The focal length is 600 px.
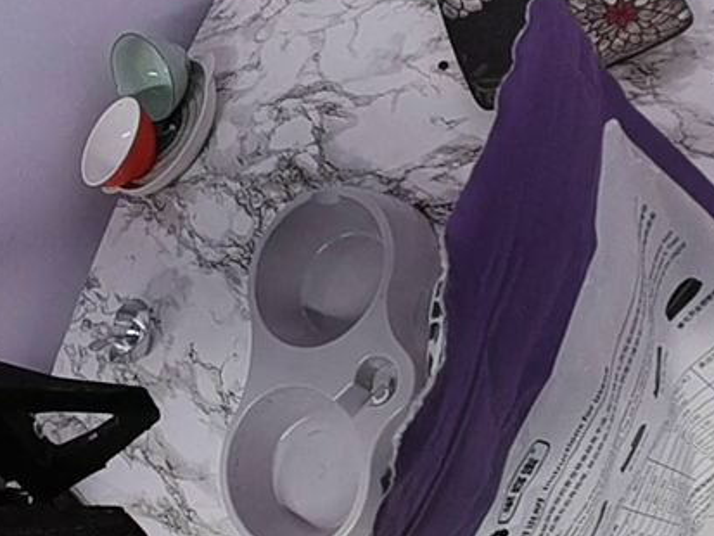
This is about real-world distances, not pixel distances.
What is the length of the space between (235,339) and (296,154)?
0.621 ft

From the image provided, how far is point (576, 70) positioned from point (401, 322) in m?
0.293

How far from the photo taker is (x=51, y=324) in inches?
29.35

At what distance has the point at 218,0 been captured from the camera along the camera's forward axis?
0.768 meters

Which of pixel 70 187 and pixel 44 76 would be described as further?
pixel 70 187

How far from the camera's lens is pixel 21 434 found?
0.635 ft

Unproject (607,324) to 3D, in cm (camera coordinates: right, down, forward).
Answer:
(6.7, 1.5, 14.9)

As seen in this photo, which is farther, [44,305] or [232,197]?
[44,305]

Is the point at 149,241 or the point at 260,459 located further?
the point at 149,241

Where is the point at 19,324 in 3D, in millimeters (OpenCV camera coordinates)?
(-451, 73, 709)

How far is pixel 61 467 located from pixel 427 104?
0.420m

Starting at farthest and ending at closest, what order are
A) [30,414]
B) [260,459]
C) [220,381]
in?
[220,381]
[260,459]
[30,414]

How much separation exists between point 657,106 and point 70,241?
2.337 feet

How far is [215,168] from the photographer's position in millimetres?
643

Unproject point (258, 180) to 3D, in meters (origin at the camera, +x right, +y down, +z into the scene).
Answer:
(-0.100, -0.089, 0.597)

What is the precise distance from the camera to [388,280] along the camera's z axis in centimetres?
41.4

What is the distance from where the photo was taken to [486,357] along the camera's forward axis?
0.389ft

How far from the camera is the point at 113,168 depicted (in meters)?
0.695

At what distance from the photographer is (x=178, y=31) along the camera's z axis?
2.632ft

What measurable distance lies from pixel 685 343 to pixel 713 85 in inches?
11.20

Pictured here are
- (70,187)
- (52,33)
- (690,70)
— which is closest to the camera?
(690,70)

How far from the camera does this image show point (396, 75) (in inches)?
21.37

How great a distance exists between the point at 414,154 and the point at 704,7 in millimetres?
280
